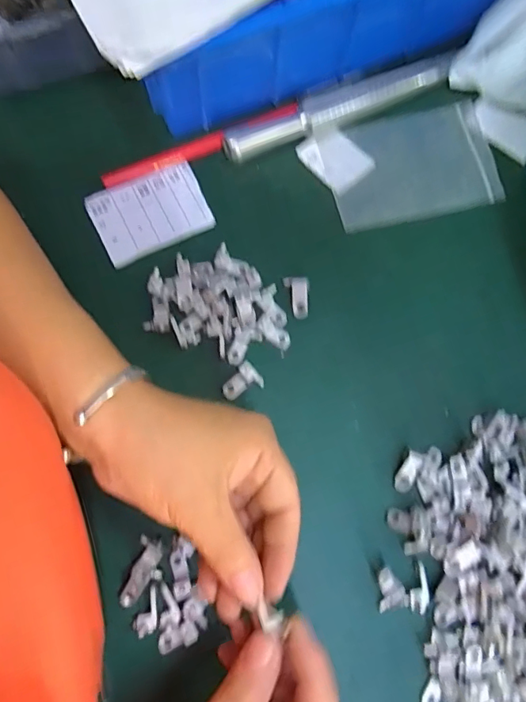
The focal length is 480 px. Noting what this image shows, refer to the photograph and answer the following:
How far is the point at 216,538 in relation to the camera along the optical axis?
0.698 ft

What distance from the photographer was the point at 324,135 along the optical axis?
13.61 inches

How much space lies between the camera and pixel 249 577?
21.9 cm

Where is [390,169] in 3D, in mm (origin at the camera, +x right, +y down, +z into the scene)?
(93, -132, 350)

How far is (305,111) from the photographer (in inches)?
13.36

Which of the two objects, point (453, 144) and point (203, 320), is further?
point (453, 144)

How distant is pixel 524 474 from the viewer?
0.947ft

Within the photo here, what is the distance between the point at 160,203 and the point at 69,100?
0.373 ft

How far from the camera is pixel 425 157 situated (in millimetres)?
354

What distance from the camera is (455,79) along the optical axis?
0.353 m

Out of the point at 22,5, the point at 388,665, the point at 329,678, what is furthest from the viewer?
the point at 22,5

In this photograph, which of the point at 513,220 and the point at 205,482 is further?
the point at 513,220

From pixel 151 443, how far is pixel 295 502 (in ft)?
0.248

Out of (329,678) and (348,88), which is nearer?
(329,678)

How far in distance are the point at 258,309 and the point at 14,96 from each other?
252 mm

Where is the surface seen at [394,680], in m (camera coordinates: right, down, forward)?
(0.076, 0.190, 0.277)

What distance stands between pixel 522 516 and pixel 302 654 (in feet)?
0.516

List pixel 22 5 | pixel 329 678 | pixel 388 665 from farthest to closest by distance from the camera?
pixel 22 5 > pixel 388 665 > pixel 329 678

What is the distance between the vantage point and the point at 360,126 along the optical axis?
1.147ft

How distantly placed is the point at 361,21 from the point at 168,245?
0.191 metres

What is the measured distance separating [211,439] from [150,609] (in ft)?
0.409

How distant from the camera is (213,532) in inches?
8.34

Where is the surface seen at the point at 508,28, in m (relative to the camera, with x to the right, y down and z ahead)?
(0.170, -0.223, 0.332)
